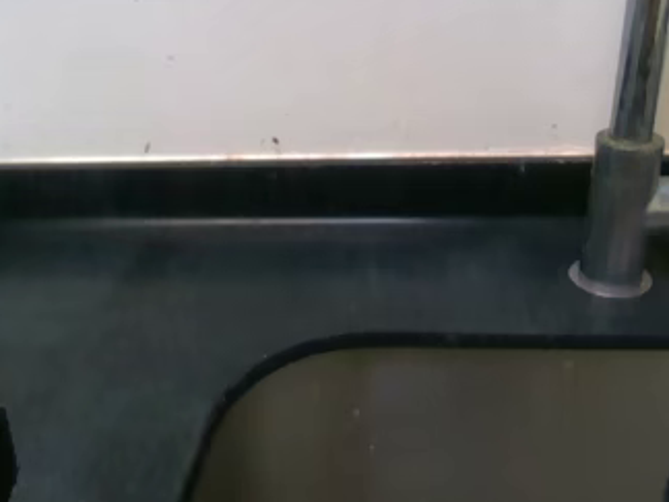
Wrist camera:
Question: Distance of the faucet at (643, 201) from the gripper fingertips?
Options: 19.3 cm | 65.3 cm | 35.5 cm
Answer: 35.5 cm

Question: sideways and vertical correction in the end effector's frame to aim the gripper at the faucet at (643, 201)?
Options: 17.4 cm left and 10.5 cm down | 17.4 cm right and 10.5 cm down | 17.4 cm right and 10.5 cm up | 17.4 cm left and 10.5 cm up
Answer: 17.4 cm right and 10.5 cm down

